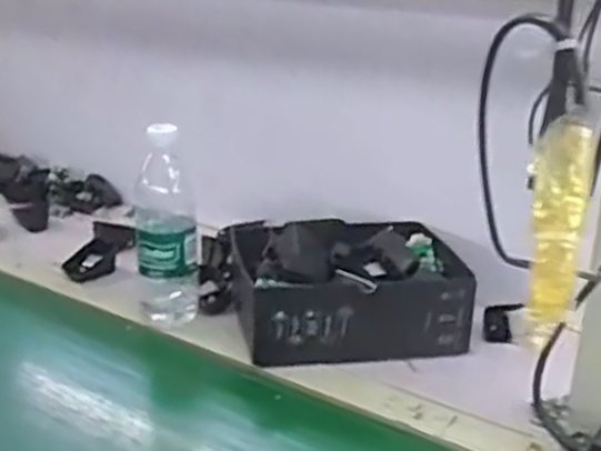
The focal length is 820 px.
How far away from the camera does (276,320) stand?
834 millimetres

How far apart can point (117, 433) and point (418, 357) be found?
33.1cm

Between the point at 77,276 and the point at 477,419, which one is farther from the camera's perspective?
the point at 77,276

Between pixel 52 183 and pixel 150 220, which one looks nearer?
pixel 150 220

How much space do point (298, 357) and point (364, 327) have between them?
0.076 metres

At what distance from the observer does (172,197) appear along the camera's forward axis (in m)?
0.915

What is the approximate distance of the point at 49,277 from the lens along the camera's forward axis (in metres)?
1.051

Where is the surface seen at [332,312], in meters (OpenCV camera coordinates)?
(0.033, 0.090, 0.840)

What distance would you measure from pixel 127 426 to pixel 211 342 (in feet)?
0.675

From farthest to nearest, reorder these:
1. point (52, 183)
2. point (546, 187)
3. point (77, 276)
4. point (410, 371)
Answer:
point (52, 183), point (77, 276), point (410, 371), point (546, 187)

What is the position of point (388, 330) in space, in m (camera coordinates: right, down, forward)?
(0.092, 0.110, 0.860)

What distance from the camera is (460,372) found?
873mm

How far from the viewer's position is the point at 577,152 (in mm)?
257

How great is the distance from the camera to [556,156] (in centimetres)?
25.6

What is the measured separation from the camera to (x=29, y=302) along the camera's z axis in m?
0.903

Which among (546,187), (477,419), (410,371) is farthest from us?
(410,371)

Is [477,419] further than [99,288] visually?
No

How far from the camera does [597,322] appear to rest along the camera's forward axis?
64.7 centimetres

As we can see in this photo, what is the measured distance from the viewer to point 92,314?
0.905 m

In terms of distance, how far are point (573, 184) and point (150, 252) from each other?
0.683m

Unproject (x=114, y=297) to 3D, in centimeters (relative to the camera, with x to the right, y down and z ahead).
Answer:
(-24.5, 9.5, 106.9)

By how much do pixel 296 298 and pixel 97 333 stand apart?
0.823 ft

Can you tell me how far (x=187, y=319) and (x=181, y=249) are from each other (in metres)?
0.089
